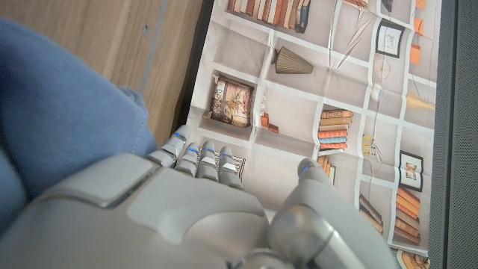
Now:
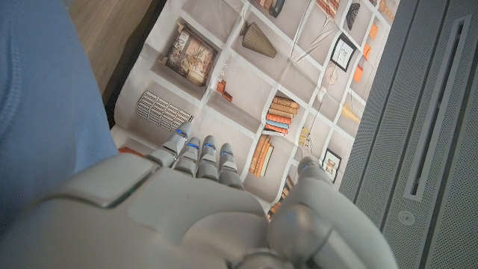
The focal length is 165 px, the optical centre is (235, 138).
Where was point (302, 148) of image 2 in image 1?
[368, 159]
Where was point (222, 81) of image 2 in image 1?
[265, 114]
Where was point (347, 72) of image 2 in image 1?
[401, 57]
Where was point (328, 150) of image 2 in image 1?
[402, 153]
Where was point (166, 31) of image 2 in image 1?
[205, 86]
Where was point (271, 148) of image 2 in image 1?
[333, 168]
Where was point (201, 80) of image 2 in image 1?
[245, 121]
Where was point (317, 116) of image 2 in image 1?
[378, 118]
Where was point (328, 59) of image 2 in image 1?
[374, 51]
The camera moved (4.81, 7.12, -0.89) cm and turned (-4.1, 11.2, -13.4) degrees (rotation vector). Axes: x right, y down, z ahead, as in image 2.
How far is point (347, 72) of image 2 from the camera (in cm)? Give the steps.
Same point in image 1: (401, 57)
Lens distortion: small, but non-square pixels can throw off triangulation
Depth ≈ 67.0 cm
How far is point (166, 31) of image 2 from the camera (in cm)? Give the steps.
Same point in image 1: (205, 86)
Lens distortion: small, but non-square pixels can throw off triangulation
Depth ≈ 43.3 cm
